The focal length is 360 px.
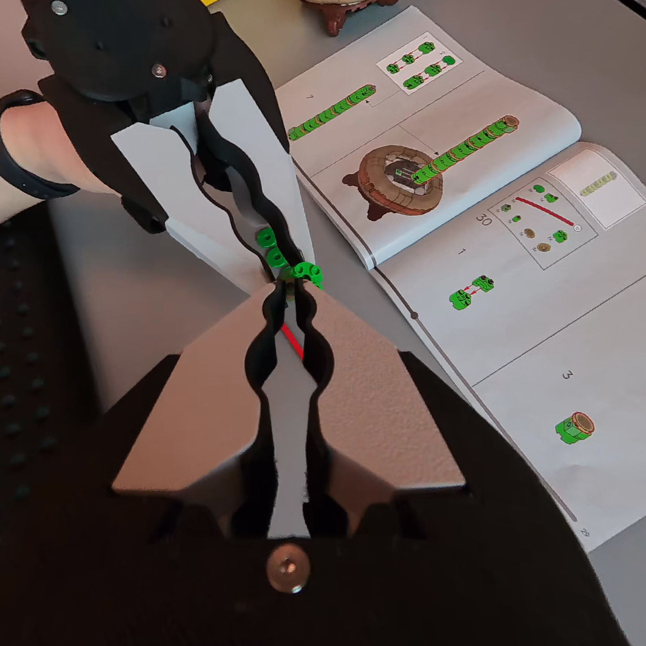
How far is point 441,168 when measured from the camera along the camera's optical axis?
0.870ft

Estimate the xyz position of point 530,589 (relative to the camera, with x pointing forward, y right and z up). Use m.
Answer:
(0.055, 0.029, -0.037)

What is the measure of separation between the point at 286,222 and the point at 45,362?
0.210 metres

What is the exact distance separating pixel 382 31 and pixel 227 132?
258 millimetres

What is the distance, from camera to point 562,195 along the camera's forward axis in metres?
0.255

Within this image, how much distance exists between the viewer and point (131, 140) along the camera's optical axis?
5.64 inches

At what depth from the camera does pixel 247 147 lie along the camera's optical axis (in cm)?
16.1

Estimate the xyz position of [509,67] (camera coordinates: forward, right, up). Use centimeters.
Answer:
(29.8, 14.5, 20.5)

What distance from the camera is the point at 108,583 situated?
0.047m

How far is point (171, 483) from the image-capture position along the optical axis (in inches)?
2.50

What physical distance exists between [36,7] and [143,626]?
0.207m

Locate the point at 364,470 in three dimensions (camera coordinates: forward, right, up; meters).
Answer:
(0.068, 0.007, -0.027)

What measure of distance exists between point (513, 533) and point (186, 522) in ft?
0.171

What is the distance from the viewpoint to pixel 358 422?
0.255ft

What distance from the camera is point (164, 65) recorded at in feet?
0.483

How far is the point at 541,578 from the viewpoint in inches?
2.22

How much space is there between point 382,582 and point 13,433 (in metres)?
0.283
